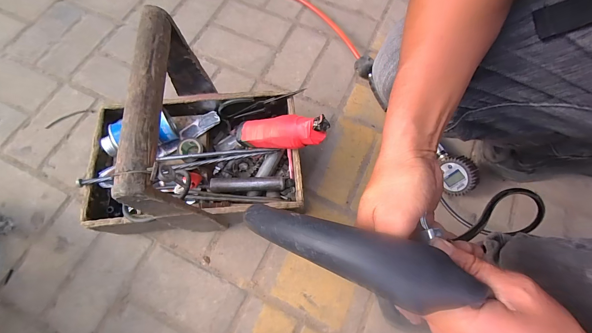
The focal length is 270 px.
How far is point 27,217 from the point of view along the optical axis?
20.48 inches

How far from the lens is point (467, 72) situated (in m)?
0.238

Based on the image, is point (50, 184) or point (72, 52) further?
point (72, 52)

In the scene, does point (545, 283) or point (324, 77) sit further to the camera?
point (324, 77)

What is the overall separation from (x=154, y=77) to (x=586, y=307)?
46.9cm

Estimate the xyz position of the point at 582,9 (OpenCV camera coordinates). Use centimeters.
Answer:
(27.2, -14.9, 25.9)

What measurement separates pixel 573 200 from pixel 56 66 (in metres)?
1.156

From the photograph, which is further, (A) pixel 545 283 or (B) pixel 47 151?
(B) pixel 47 151

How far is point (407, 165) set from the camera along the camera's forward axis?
0.209 metres

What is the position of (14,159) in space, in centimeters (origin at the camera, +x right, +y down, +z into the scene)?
(-57.8, -1.4, 56.0)

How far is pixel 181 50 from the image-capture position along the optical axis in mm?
397

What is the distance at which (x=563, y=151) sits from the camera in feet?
1.414

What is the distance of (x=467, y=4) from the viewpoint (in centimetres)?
22.8

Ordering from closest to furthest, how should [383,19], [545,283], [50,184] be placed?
1. [545,283]
2. [50,184]
3. [383,19]

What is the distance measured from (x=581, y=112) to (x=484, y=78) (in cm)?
10.2

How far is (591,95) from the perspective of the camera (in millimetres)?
275

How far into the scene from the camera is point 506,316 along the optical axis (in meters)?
0.162

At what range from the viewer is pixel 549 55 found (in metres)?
0.280

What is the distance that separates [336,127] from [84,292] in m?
0.567

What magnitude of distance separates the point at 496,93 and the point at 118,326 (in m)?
0.645

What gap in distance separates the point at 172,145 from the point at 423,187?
1.487 ft

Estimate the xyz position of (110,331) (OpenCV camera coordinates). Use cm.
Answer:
(-31.0, 27.5, 45.6)

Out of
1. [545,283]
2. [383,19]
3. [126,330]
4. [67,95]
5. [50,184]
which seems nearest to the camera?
[545,283]
